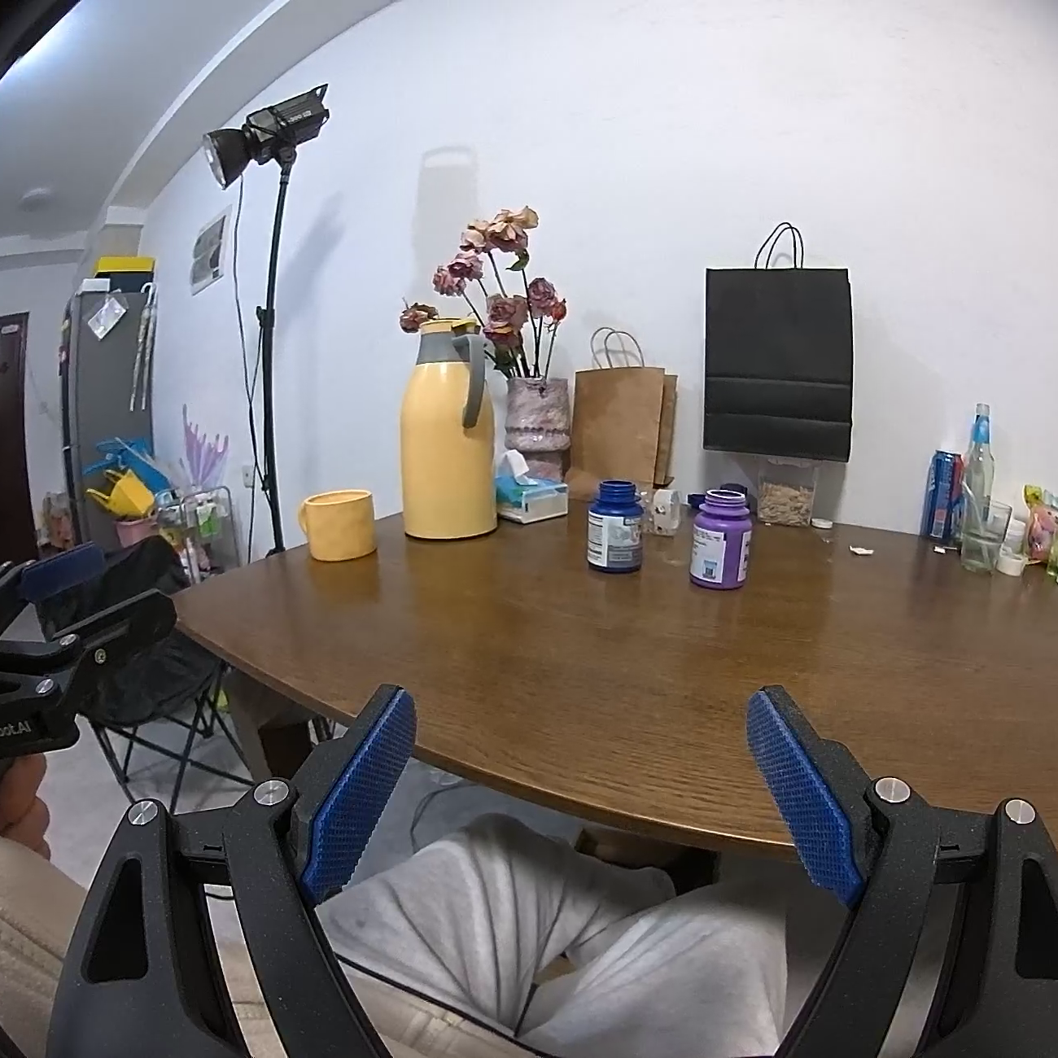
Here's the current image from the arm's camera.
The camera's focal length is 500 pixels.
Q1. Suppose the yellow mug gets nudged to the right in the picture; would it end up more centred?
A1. yes

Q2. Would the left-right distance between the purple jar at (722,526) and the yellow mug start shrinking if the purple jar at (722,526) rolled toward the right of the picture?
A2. no

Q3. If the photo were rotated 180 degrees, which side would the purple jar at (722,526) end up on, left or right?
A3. left

